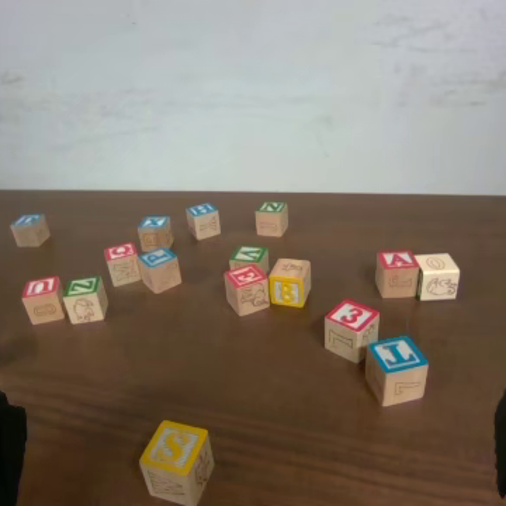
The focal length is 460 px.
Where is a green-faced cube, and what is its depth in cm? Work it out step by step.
Position in the image: (83, 293)
Edge pixels: (81, 280), (89, 321)
Apparent span = √((89 − 81)² + (321 − 280)²) = 42 px
Actual span ≈ 3.8 cm
Depth = focal length × actual span / apparent span = 460 × 3.8 / 42 = 41.6 cm
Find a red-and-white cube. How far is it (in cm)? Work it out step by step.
Position in the image: (352, 321)
Edge pixels: (340, 356), (360, 304)
Apparent span = √((360 − 340)² + (356 − 304)²) = 56 px
Actual span ≈ 4.2 cm
Depth = focal length × actual span / apparent span = 460 × 4.2 / 56 = 34.5 cm
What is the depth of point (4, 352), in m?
0.393
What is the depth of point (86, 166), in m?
0.703
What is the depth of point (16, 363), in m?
0.378
